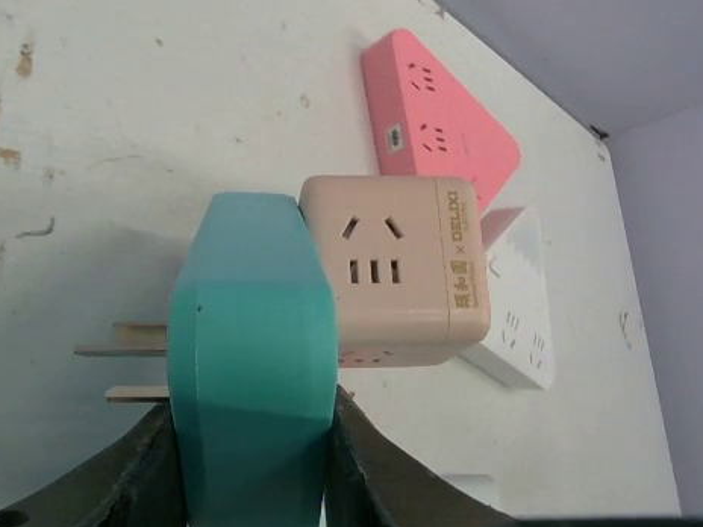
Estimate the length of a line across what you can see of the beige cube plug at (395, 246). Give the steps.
Real span ~ 6.3 cm
Edge pixels: (385, 176), (412, 365)
Span in the image = sqrt((412 - 385)**2 + (365 - 176)**2) = 191 px
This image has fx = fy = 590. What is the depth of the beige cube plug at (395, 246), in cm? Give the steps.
Depth = focal length * real span / span in the image = 590 * 6.3 / 191 = 19.5 cm
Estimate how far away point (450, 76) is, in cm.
39.6
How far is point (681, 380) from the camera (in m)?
0.772
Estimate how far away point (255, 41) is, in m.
0.318
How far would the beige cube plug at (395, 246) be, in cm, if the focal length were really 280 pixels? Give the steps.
Depth = focal length * real span / span in the image = 280 * 6.3 / 191 = 9.2 cm
